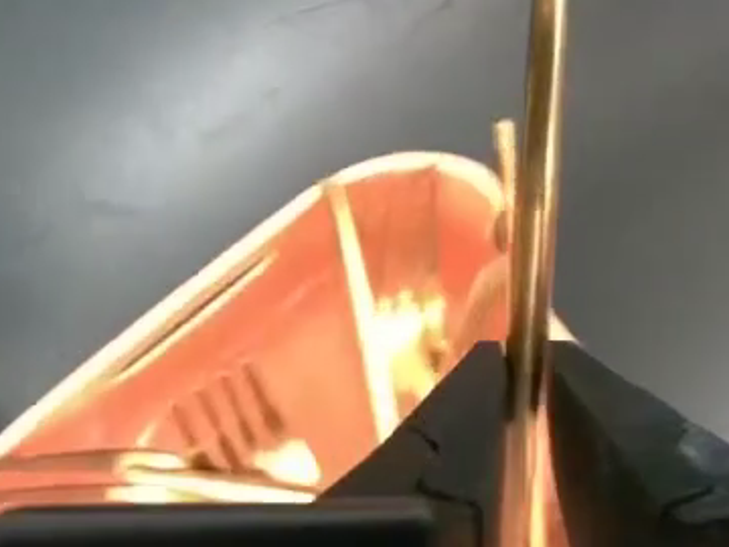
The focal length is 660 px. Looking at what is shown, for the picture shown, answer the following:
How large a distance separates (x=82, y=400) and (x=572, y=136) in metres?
0.188

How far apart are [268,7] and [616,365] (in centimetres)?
18.0

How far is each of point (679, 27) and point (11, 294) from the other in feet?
0.851

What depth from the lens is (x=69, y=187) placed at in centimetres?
21.6

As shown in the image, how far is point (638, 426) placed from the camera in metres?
0.070

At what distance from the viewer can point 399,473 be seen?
0.064 metres

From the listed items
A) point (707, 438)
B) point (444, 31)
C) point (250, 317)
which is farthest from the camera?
point (444, 31)

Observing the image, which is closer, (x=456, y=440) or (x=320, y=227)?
(x=456, y=440)

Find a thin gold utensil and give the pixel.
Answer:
(533, 152)

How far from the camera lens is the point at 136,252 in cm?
21.8

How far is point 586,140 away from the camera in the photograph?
0.243 m

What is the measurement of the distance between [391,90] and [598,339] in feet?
0.394

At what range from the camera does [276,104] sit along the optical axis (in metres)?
0.226

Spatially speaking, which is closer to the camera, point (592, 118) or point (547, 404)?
point (547, 404)

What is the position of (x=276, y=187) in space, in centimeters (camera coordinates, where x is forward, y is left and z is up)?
(22.5, 2.8, 2.9)

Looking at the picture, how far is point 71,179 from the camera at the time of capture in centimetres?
21.6

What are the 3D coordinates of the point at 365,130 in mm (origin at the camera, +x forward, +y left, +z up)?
(230, -1, 50)

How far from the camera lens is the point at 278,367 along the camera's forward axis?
8.37 inches
